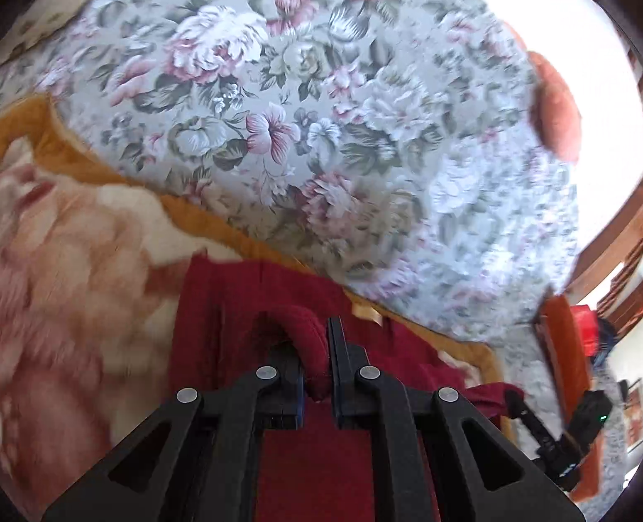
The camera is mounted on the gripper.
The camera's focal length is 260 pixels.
How far from the camera would you say pixel (245,288) is?
A. 9 inches
B. 18 inches
C. 4 inches
-> A
What's the z-distance of pixel (332,176) from the camera?
A. 6 inches
B. 12 inches
C. 22 inches
-> B
If you stretched a string from pixel (141,318) straight to pixel (332,176), how long would it be?
A. 10 inches
B. 15 inches
-> A
What depth would a depth sensor at the camera report for pixel (141,318)? Round it.
-> 6 inches
Work out whether pixel (365,185) or pixel (455,323) is the more distant one.
A. pixel (455,323)
B. pixel (365,185)
-> A
